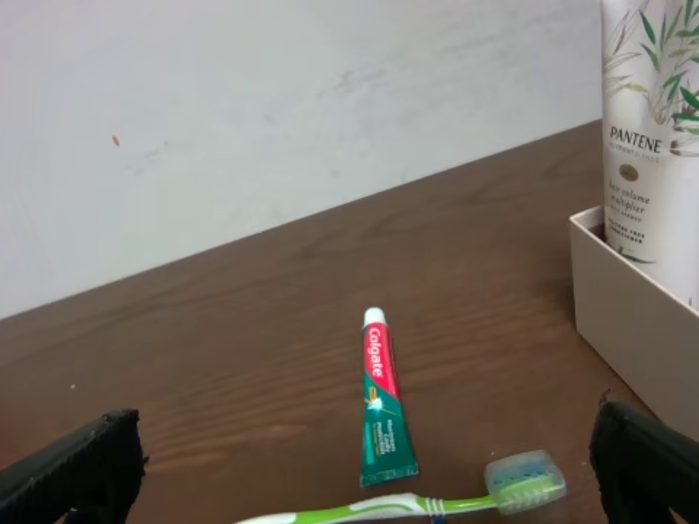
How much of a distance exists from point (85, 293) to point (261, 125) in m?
0.333

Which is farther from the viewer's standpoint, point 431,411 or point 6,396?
point 6,396

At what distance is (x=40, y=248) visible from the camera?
609 millimetres

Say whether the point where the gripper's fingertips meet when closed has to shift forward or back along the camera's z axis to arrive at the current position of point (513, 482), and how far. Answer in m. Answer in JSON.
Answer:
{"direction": "forward", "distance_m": 0.143}

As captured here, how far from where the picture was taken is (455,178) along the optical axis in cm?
59.1

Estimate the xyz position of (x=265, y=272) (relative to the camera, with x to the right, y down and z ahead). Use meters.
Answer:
(-0.094, 0.012, 0.534)

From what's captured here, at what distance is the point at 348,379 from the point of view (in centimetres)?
35.4

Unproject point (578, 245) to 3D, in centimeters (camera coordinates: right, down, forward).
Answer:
(13.5, -1.0, 27.6)

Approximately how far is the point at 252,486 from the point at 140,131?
430 mm

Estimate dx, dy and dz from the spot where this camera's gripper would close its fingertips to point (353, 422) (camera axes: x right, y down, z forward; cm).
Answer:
(0.2, 7.4, 22.2)

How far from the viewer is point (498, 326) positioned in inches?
13.86

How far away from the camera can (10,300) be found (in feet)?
2.105

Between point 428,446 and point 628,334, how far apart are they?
0.130 meters

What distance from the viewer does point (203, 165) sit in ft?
1.904

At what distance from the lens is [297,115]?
56.4 centimetres

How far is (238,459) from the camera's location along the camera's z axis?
321 millimetres

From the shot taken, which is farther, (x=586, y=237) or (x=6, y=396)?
(x=6, y=396)

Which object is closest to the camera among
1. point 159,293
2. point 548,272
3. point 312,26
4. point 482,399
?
point 482,399

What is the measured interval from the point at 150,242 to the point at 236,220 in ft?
0.383

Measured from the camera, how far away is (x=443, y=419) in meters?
0.298

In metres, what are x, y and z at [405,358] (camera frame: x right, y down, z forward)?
(0.042, 0.072, 0.353)

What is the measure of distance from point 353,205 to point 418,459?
38.3 cm

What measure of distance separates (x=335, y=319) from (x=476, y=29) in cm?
37.4

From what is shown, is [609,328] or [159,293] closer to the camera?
[609,328]

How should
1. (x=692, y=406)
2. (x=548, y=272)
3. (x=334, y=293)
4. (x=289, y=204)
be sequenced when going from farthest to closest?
(x=289, y=204), (x=334, y=293), (x=548, y=272), (x=692, y=406)

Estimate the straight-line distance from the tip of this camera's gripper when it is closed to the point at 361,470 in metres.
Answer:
0.201

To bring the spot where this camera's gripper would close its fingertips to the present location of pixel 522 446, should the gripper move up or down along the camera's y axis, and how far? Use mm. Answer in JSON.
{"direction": "down", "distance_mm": 71}
